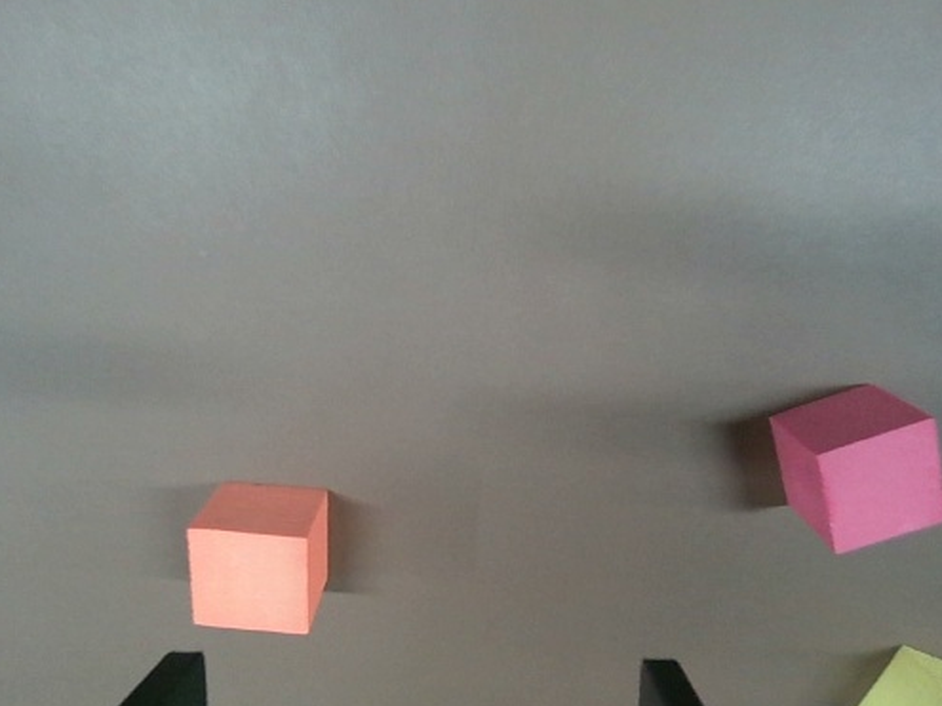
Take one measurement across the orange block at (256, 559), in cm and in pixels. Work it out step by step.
True size ≈ 7.9 cm
Opposite edges: (251, 628), (262, 486)
Size in pixels = √((262 - 251)² + (628 - 486)²) = 142 px
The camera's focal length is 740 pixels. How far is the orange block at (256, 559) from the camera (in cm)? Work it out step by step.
Distance = focal length · true size / size in pixels = 740 · 7.9 / 142 = 41.2 cm
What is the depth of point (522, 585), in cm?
45.8
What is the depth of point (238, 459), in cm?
42.9
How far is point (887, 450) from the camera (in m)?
0.367
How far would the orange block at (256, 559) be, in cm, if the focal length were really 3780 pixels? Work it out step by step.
Distance = focal length · true size / size in pixels = 3780 · 7.9 / 142 = 210.3 cm
